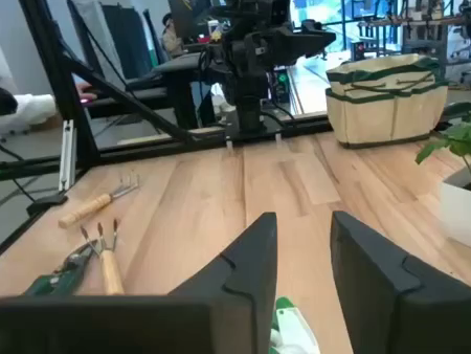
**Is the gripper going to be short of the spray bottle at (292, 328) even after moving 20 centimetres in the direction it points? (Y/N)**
N

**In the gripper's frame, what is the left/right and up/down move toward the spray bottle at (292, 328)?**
right 0.4 centimetres, then down 15.8 centimetres

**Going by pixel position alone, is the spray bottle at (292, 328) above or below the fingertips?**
below

